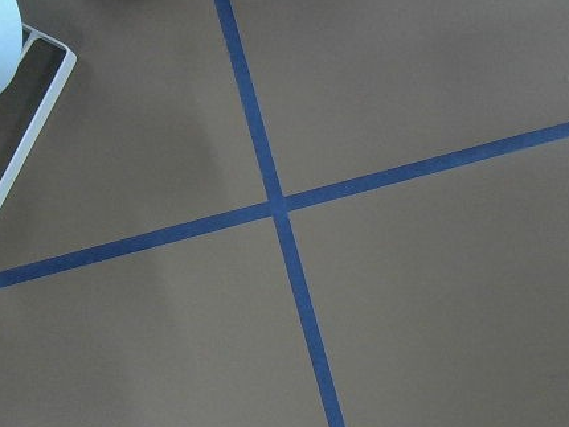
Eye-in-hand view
**What's the length of the vector from pixel x=106, y=391 to pixel x=207, y=352? Measure in millimetres.**
67

**From this vantage point, how far off is pixel x=207, y=352? Measure in millimetres.**
391

**How far back from the lens is pixel x=535, y=283? Measure in millimetres.**
393

**Depth reading at pixel x=261, y=200? Measure in millimetres.**
400

**Tell me how far into the scene pixel x=229, y=187 sits, measured from the camera. Measure in millimetres.**
401

**Length of the straight line joining pixel x=195, y=332 and pixel x=430, y=64? Measure in millimetres.**
233

**Can you tell how far pixel x=430, y=64 is from the camera? Measure in millimetres.**
407

